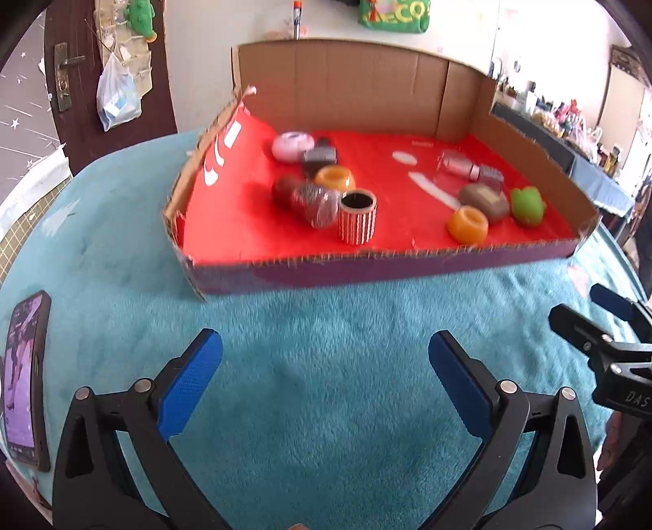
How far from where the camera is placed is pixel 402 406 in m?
0.11

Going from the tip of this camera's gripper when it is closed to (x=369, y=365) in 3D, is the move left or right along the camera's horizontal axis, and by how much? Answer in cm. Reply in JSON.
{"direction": "right", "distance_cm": 2.4}

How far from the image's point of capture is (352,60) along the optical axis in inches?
9.60

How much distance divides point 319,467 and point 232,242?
0.13m

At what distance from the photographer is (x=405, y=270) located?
139 mm

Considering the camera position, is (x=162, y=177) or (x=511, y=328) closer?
(x=511, y=328)

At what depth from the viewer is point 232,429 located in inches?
3.75

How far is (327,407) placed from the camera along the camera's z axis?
0.11 metres

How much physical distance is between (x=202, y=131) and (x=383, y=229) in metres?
0.36

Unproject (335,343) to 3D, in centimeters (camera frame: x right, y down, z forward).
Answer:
(0.6, 4.5, 13.0)

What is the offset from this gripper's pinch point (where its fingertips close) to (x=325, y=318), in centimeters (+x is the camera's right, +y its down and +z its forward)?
(0.1, -0.2, 1.0)

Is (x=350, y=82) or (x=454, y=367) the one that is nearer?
(x=454, y=367)

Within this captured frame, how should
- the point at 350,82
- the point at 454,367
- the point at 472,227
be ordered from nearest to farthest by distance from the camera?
the point at 454,367 < the point at 472,227 < the point at 350,82

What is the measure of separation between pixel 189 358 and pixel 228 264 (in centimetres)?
4.8

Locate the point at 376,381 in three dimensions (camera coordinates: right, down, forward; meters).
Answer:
(0.027, 0.062, 0.117)

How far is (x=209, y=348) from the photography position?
9.5 cm

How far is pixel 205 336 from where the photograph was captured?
0.315 feet

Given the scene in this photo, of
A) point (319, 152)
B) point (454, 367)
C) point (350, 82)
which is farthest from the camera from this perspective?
point (350, 82)

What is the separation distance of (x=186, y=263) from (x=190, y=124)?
1.46 meters

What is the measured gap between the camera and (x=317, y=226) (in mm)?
175

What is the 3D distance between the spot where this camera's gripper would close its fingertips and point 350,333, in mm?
17

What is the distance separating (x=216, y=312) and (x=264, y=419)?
69 millimetres

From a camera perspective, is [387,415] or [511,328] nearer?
[387,415]

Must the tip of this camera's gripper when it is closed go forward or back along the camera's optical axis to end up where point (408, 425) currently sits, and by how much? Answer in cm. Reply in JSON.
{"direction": "back", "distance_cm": 3.1}

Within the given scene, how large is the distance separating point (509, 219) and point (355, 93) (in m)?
0.25

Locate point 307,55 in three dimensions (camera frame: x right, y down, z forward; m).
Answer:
(-0.021, -0.253, 0.233)

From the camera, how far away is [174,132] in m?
1.12
